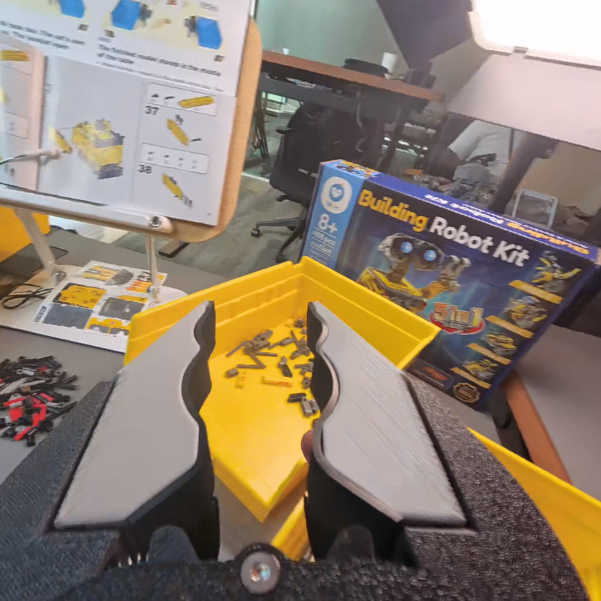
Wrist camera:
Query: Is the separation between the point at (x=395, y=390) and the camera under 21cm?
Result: yes
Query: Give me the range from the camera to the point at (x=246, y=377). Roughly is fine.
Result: 43cm
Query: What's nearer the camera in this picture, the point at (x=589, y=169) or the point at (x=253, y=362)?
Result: the point at (x=253, y=362)
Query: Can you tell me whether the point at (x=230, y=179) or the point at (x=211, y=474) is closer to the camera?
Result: the point at (x=211, y=474)
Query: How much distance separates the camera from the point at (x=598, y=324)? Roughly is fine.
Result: 266cm
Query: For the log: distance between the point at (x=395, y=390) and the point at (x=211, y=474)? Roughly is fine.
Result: 5cm
